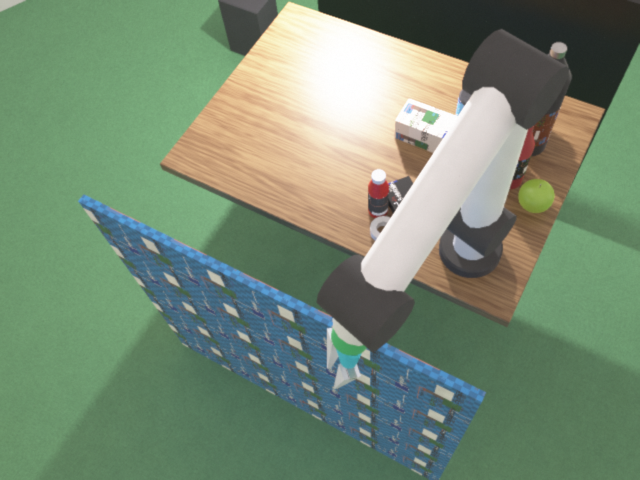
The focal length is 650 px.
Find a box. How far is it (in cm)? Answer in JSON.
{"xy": [422, 125], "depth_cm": 155.1}
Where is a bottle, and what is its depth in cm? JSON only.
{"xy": [378, 194], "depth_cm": 142.4}
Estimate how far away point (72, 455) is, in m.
2.07
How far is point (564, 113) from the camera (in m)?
1.62
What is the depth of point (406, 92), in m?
1.69
